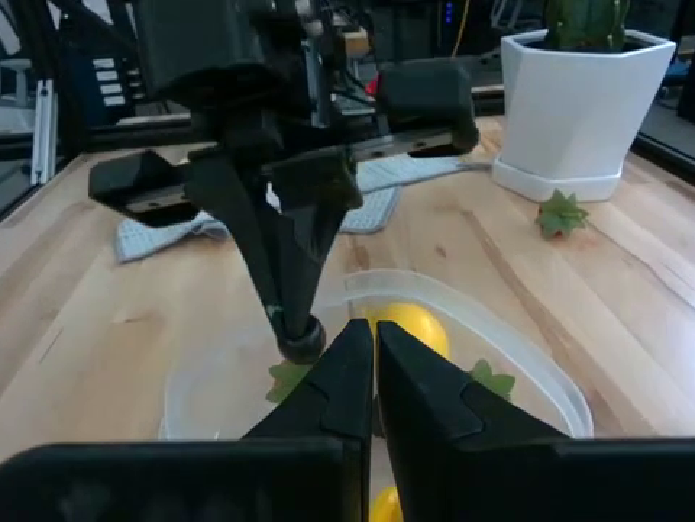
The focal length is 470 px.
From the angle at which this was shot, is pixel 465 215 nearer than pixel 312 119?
No

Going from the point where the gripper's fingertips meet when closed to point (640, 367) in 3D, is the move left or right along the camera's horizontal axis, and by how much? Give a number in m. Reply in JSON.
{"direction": "right", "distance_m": 0.165}

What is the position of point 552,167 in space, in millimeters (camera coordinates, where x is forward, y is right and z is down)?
(450, 194, -89)

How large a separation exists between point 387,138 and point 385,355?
0.497ft

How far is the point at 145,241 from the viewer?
432 millimetres

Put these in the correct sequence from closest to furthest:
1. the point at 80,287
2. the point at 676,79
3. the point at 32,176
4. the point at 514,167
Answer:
the point at 80,287 → the point at 514,167 → the point at 32,176 → the point at 676,79

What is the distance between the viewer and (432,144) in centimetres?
23.3

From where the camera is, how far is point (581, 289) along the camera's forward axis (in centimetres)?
34.8

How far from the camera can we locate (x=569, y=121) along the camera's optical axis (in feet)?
1.376

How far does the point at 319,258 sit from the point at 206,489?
0.588 feet

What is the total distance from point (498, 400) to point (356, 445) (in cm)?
2.3

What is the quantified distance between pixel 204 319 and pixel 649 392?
11.21 inches

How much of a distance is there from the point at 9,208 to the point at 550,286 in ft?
1.887

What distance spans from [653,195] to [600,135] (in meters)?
0.098

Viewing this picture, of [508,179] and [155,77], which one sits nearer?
[155,77]

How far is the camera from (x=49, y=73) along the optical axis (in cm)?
62.6

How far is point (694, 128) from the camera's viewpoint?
3.163m

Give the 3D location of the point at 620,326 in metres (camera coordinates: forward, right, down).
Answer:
(0.311, 0.179, 0.043)

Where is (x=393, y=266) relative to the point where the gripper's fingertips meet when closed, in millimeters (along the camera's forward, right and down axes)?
(280, 29, -14)

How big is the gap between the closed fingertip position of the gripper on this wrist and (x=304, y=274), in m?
0.098

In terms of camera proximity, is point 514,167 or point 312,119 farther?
point 514,167

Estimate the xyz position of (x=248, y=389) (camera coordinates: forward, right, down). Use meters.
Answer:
(0.281, -0.059, 0.076)

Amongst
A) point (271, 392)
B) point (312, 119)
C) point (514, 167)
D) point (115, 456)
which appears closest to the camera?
point (115, 456)

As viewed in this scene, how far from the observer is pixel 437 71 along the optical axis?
212 millimetres

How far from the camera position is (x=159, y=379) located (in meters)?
0.293

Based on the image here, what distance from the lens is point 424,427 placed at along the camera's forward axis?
0.067 metres

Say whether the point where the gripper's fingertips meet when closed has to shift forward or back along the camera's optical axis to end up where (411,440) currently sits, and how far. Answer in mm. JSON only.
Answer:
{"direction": "back", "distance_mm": 36}
